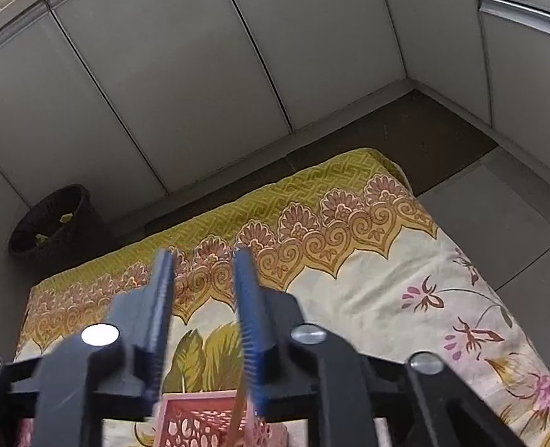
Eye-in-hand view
Where along the depth axis is the surface at (130, 232), counting from the camera (cm)?
=> 116.2 centimetres
How far away from the viewer does the surface at (496, 147) sit (cm)?
=> 87.5 centimetres
Work out whether the surface at (495, 52) or the surface at (291, 140) is the more distant one.
=> the surface at (291, 140)
In terms of distance from the camera, does the surface at (345, 328) exceed the surface at (252, 133)?
=> no
Give the 3D distance separating the surface at (130, 232) and the surface at (291, 140). Use cm.
=> 57.2 centimetres
How far does the camera sit from the surface at (70, 86) (cm)?
=> 83.1 centimetres
